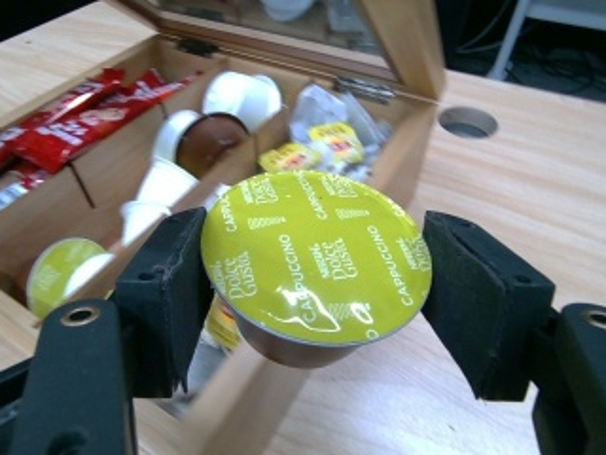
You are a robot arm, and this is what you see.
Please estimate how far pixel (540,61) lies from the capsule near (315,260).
214 cm

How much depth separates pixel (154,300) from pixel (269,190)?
4 cm

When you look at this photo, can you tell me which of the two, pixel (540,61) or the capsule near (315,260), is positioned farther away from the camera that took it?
pixel (540,61)

